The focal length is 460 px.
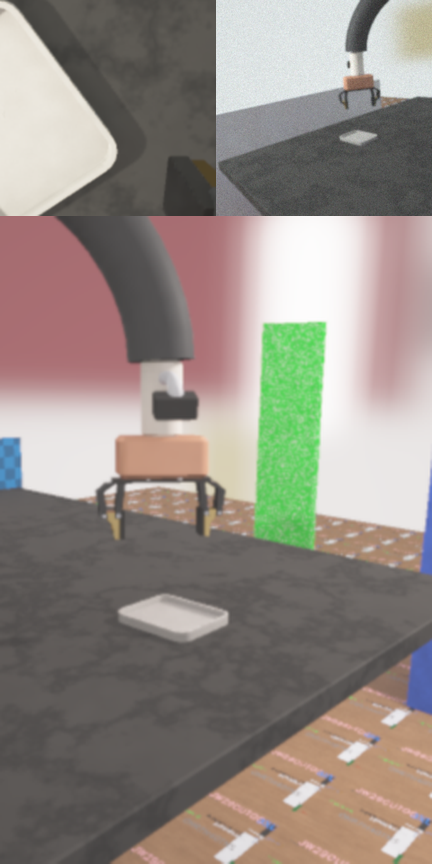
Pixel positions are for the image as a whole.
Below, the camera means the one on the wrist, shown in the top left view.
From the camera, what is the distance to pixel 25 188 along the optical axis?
258 mm

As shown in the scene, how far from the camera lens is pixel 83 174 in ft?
0.843

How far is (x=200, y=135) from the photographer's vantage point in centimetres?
26.7

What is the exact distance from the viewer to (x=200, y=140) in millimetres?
268
